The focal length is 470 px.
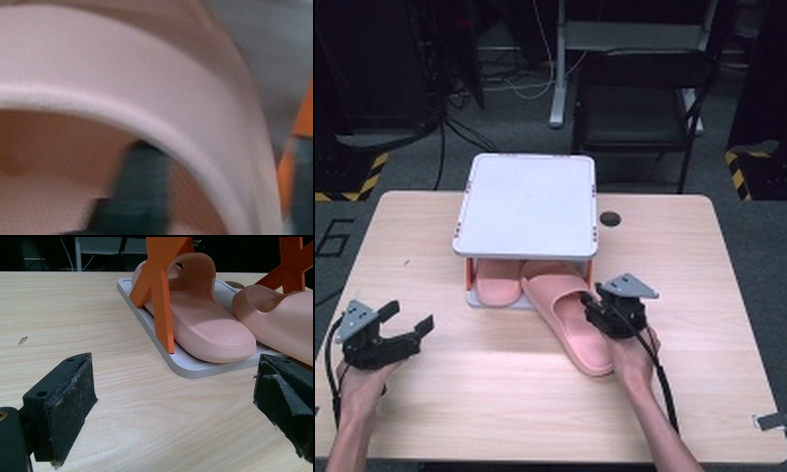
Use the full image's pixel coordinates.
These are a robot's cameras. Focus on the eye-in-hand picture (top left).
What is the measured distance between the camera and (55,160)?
0.502 ft

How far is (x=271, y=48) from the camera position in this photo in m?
0.239

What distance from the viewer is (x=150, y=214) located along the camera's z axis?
0.070 meters

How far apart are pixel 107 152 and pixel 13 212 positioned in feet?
0.109

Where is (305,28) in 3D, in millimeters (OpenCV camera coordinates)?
(80, -48, 250)

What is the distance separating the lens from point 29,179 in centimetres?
15.0

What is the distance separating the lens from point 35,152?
0.153 metres

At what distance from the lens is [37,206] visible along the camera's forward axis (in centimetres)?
14.4

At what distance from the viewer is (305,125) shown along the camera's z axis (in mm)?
146

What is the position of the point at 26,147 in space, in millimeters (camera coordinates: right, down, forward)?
(-41, 10, 153)

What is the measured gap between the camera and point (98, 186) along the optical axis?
146 mm
